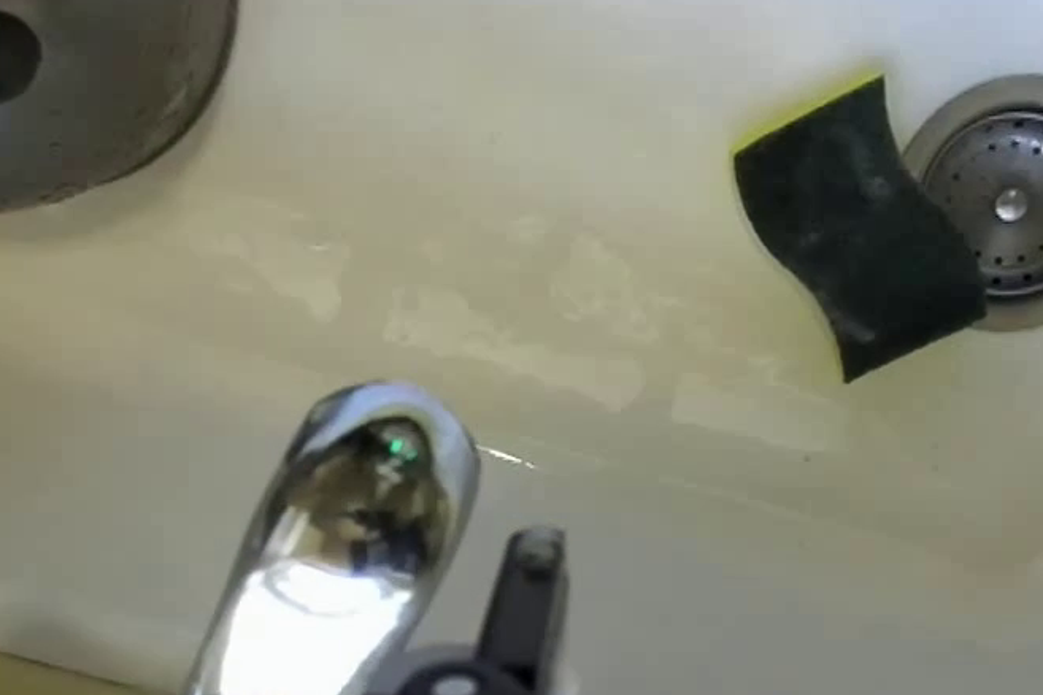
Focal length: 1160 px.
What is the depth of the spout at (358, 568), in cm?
16.6
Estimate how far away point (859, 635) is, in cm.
55.3
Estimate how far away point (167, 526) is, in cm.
47.1
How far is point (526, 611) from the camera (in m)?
0.133
